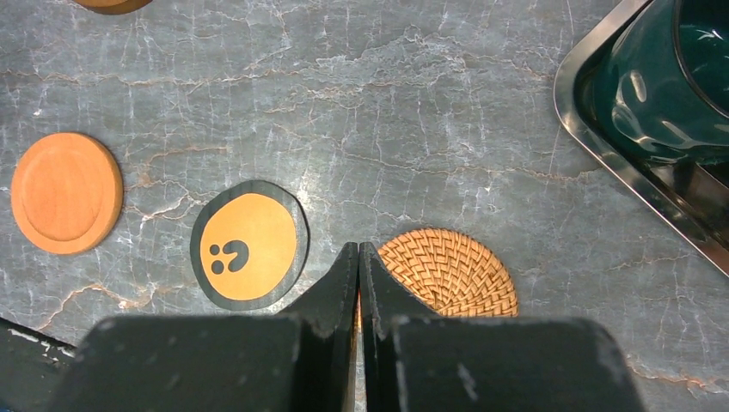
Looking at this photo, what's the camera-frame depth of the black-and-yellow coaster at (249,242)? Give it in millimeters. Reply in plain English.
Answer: The camera sees the black-and-yellow coaster at (249,242) at a depth of 251 mm.
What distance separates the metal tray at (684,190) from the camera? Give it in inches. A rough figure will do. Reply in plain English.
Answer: From the lens, the metal tray at (684,190) is about 8 in away.
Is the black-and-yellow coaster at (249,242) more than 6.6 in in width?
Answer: Nope.
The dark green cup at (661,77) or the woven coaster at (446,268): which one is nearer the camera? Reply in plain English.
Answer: Checking the dark green cup at (661,77) against the woven coaster at (446,268), the one with less depth is the dark green cup.
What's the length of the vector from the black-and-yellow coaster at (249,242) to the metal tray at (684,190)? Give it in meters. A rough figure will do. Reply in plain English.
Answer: Straight-line distance, the black-and-yellow coaster at (249,242) to the metal tray at (684,190): 0.27 m.
